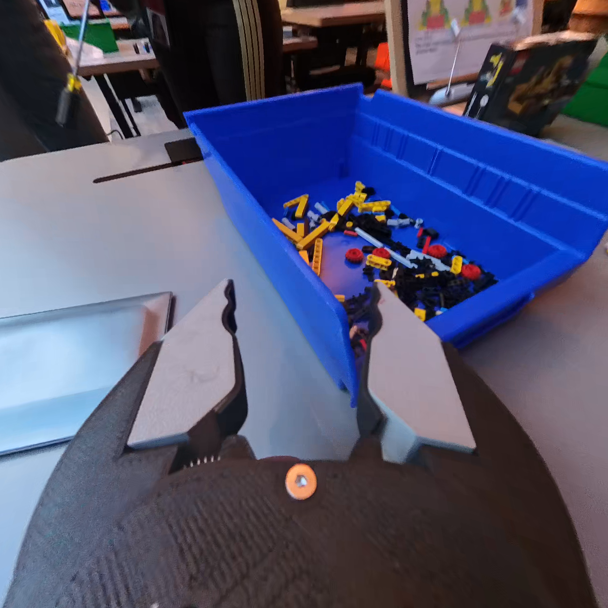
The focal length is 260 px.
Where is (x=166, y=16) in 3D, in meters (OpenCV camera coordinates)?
(-0.329, -0.685, 0.608)

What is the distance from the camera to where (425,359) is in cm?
8.3

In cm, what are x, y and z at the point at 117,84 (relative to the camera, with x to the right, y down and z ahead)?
(-89.7, -105.5, 122.5)

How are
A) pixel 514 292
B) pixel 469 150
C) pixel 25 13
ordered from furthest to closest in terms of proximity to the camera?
1. pixel 25 13
2. pixel 469 150
3. pixel 514 292

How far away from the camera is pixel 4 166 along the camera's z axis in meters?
0.428

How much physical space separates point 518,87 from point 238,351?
0.536m

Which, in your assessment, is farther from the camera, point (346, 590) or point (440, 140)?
point (440, 140)

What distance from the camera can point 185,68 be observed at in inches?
27.14

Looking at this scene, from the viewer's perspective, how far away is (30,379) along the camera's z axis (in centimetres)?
18.3

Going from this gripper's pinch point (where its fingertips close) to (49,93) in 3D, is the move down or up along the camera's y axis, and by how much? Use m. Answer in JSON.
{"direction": "up", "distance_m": 0.458}

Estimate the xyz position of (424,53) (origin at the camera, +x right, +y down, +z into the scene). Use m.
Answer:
(0.168, -0.351, 0.357)

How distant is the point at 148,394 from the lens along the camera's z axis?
0.234ft

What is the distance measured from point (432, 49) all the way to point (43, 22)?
2.561 feet

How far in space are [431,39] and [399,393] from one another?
0.510 metres

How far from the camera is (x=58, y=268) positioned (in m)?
0.266

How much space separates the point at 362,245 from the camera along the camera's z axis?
0.895 ft

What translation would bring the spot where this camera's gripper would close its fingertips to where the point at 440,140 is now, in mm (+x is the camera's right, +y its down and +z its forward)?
(131, -142, 93)

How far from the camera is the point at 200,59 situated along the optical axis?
0.681 m

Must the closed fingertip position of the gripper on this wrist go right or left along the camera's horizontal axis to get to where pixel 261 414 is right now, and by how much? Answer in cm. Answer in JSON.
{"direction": "left", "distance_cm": 2.8}

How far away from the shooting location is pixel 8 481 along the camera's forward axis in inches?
5.87

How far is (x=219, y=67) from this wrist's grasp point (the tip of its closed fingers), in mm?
844

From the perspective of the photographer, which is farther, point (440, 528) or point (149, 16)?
point (149, 16)

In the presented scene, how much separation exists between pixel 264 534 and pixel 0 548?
0.638ft

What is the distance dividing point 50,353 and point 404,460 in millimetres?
256

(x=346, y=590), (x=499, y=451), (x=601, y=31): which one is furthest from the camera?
(x=601, y=31)

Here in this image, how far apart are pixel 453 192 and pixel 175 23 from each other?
82.5cm

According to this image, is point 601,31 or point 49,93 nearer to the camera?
point 49,93
